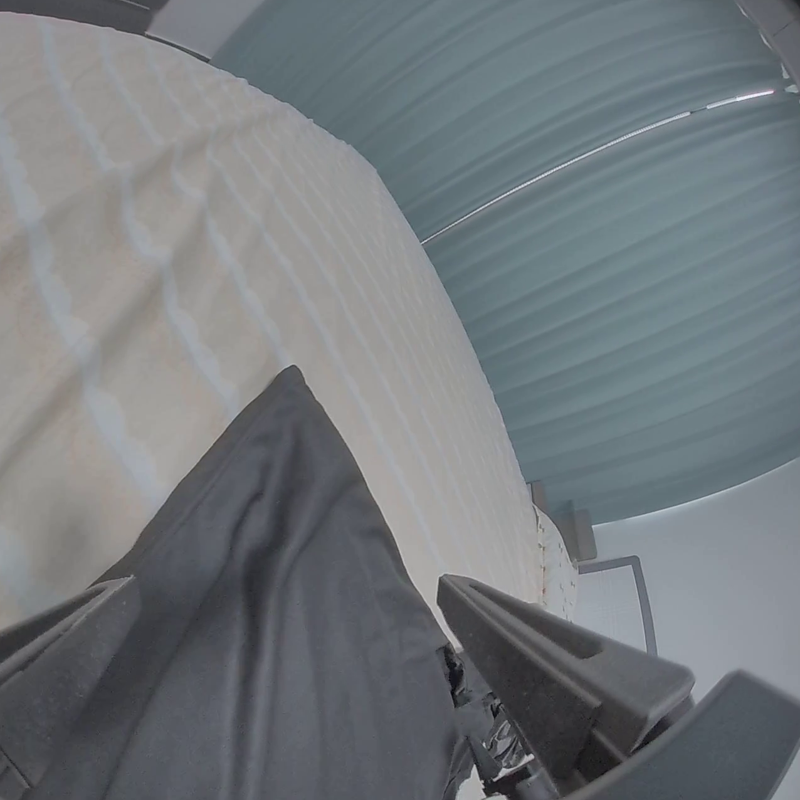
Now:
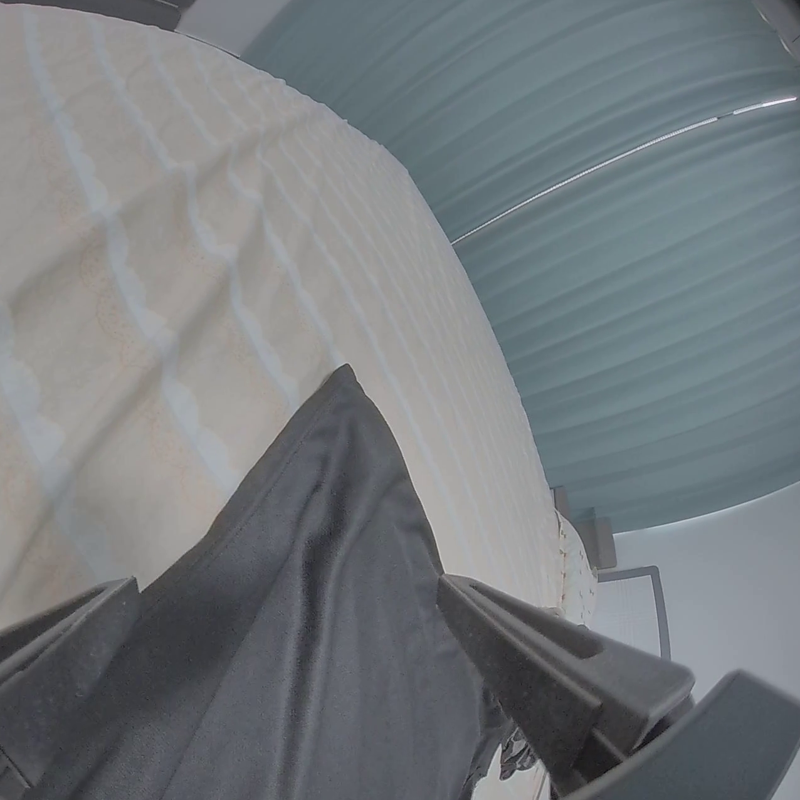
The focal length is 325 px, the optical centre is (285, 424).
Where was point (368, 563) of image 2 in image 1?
[318, 574]
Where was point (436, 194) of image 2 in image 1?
[406, 193]
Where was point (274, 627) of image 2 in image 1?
[210, 645]
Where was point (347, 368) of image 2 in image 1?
[294, 370]
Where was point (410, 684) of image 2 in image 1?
[374, 695]
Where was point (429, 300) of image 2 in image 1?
[394, 298]
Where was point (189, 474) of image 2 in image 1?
[112, 487]
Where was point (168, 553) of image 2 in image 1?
[90, 569]
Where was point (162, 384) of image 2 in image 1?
[83, 393]
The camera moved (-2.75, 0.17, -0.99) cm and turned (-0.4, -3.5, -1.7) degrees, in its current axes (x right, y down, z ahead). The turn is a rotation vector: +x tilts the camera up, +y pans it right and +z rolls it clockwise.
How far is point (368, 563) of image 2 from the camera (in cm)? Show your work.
In image 1: (318, 574)
Lens distortion: too large to triangulate
Depth by eye: about 22.0 cm
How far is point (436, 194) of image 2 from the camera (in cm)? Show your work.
In image 1: (406, 193)
Lens distortion: too large to triangulate
Depth by eye: about 116.0 cm
